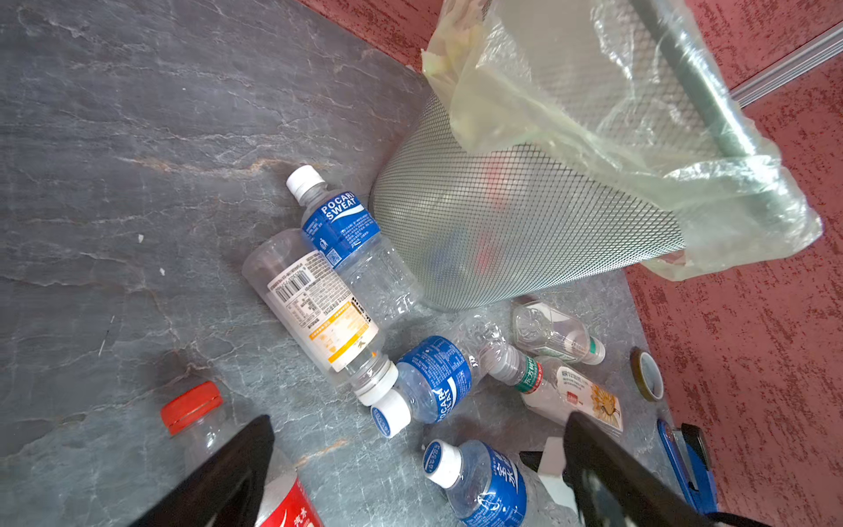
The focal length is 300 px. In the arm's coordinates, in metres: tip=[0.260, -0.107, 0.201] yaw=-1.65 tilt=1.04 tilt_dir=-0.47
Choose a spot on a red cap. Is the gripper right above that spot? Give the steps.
Red cap: at (197, 401)
Going straight down, the gripper lands at: (285, 426)
Error right in the image ≈ -0.062 m
Error up in the image ≈ 0.014 m
Image right, in the arm's axes = (cos(yaw), sin(yaw)) = (cos(-1.65), sin(-1.65)) = (-0.079, -0.997)
Image up, in the arm's axes = (-sin(yaw), cos(yaw)) = (0.997, -0.079)
Move = error right × image right + error up × image up = -0.062 × (-0.079, -0.997) + 0.014 × (0.997, -0.079) = (0.019, 0.061) m
Goal = tip + move = (0.260, -0.107) + (0.019, 0.061) = (0.279, -0.046) m
Distance to move = √(0.019² + 0.061²) = 0.064 m
Lined up (within 0.02 m)? 0.064 ≥ 0.02, so no
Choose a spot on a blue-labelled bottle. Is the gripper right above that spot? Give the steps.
Blue-labelled bottle: at (340, 227)
Going straight down, the gripper lands at: (285, 426)
Error right in the image ≈ 0.008 m
Error up in the image ≈ 0.146 m
Image right, in the arm's axes = (cos(yaw), sin(yaw)) = (cos(-1.65), sin(-1.65)) = (-0.079, -0.997)
Image up, in the arm's axes = (-sin(yaw), cos(yaw)) = (0.997, -0.079)
Move = error right × image right + error up × image up = 0.008 × (-0.079, -0.997) + 0.146 × (0.997, -0.079) = (0.145, -0.020) m
Goal = tip + move = (0.260, -0.107) + (0.145, -0.020) = (0.405, -0.127) m
Distance to move = √(0.145² + (-0.020)²) = 0.146 m
Lined up (within 0.02 m)? 0.146 ≥ 0.02, so no
